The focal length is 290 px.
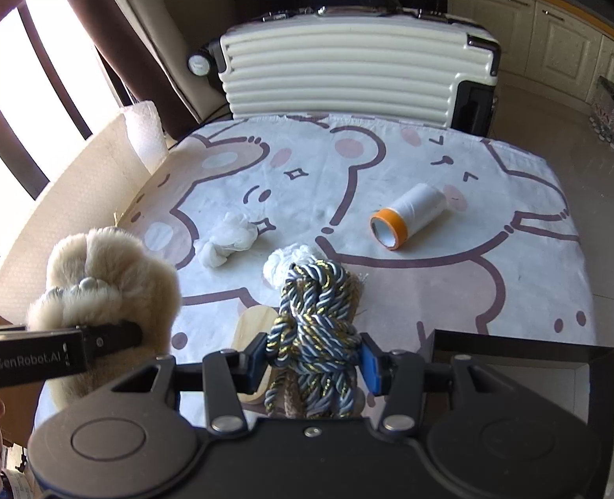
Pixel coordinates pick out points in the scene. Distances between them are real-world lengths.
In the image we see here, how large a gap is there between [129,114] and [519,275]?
63.6 cm

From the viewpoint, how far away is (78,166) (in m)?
0.347

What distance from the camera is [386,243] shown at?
314 millimetres

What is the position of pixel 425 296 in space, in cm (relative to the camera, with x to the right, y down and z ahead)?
(11.9, 4.6, 27.3)

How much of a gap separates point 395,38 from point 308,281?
411 mm

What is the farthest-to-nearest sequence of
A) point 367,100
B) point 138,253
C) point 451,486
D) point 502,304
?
1. point 367,100
2. point 502,304
3. point 138,253
4. point 451,486

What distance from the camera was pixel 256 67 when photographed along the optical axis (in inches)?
17.13

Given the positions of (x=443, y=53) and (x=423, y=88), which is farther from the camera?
(x=423, y=88)

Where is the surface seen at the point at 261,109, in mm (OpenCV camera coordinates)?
(-87, -270, 511)

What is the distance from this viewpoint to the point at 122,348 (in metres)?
0.137

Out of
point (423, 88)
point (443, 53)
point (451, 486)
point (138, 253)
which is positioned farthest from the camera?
point (423, 88)

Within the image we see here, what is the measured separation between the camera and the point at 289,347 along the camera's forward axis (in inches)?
4.50

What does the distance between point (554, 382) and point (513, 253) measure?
0.516 ft

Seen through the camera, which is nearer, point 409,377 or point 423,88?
point 409,377

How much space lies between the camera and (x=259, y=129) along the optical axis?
0.489 metres

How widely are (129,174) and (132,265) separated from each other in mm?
404

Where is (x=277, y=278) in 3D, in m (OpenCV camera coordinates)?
(-0.028, 0.028, 0.277)

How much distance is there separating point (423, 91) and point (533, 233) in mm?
274

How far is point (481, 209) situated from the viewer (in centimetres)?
32.6

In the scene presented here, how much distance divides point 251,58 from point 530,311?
550 millimetres

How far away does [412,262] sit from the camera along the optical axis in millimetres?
298

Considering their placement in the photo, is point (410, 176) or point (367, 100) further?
point (367, 100)

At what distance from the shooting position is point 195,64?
443mm
